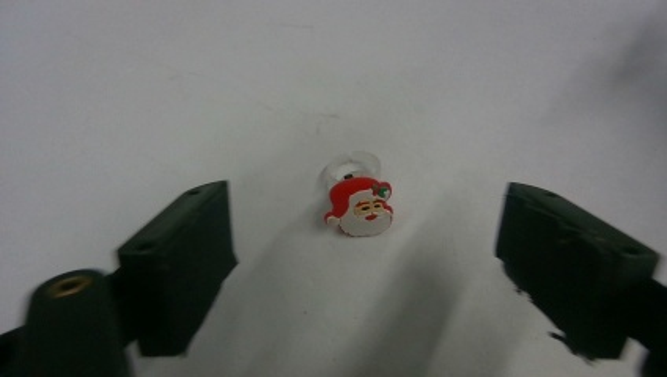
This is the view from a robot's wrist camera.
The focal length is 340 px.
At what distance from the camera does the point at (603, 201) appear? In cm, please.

Looks like 13.8 cm.

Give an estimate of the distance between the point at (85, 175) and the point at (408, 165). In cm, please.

About 12.4 cm, straight-line.

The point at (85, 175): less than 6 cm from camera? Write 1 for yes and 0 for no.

0

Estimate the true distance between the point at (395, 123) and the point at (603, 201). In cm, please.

Somewhere around 9.0 cm.

